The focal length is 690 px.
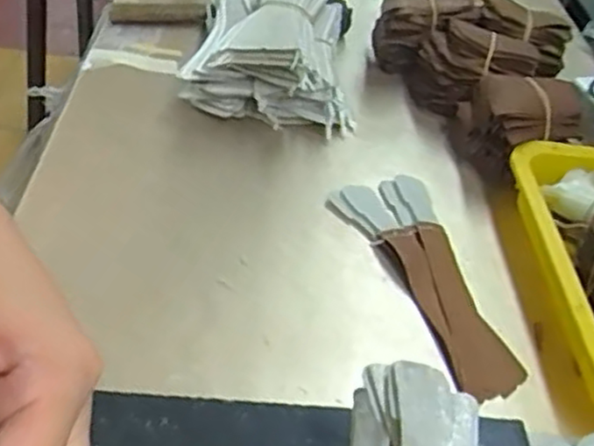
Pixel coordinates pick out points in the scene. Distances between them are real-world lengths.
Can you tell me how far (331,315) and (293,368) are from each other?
0.047m

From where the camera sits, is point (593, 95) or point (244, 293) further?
point (593, 95)

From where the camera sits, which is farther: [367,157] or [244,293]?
[367,157]

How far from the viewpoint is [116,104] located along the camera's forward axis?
59.2 centimetres

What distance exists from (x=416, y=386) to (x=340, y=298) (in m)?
0.178

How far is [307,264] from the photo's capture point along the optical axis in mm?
467

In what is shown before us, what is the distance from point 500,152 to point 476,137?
0.085 ft

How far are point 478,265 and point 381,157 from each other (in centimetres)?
13.8

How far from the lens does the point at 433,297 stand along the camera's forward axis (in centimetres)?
45.4

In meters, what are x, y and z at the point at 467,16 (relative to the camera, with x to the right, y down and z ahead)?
(0.165, -0.200, 0.666)

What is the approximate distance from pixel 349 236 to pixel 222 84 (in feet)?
0.581

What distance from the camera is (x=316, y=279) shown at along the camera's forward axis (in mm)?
458

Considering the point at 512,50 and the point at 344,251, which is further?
the point at 512,50

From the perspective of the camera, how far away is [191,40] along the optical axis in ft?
2.227

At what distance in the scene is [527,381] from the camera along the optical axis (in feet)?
1.366

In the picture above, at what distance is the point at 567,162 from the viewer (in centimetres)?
54.1

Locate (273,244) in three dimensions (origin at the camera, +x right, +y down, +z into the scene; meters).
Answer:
(-0.016, 0.015, 0.479)

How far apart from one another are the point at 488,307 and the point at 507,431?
0.443 feet

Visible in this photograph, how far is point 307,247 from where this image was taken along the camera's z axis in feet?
1.579

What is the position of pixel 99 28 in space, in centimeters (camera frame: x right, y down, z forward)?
(-19.4, -19.1, 68.1)

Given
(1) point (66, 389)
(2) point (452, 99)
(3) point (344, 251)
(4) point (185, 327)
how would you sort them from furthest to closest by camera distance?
(2) point (452, 99) > (3) point (344, 251) > (4) point (185, 327) > (1) point (66, 389)

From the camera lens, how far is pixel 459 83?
0.602m

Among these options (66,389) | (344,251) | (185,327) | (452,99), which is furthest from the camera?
(452,99)
